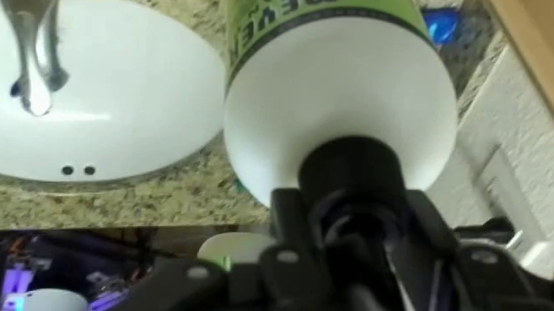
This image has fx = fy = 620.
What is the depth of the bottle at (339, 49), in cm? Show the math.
Real span ≈ 5.9 cm
Endpoints: (229, 61), (430, 40)
Apparent span = sqrt((430 - 229)^2 + (61 - 40)^2) = 202 px
Depth = focal length * real span / apparent span = 620 * 5.9 / 202 = 18.1 cm
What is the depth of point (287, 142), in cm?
17.7
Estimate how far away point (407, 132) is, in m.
0.173
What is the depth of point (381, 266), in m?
0.149
